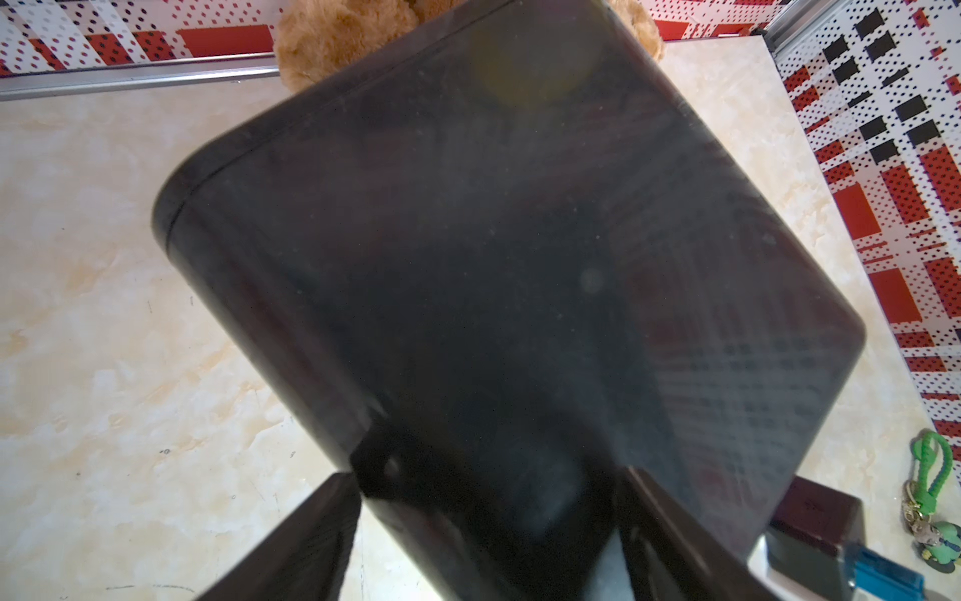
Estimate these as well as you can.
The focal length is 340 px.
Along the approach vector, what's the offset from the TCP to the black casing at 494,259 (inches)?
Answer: 1.5in ahead.
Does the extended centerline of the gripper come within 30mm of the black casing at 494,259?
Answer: No.
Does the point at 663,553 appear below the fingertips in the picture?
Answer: Yes.
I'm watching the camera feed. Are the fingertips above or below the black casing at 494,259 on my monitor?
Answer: In the picture, the fingertips are below the black casing at 494,259.
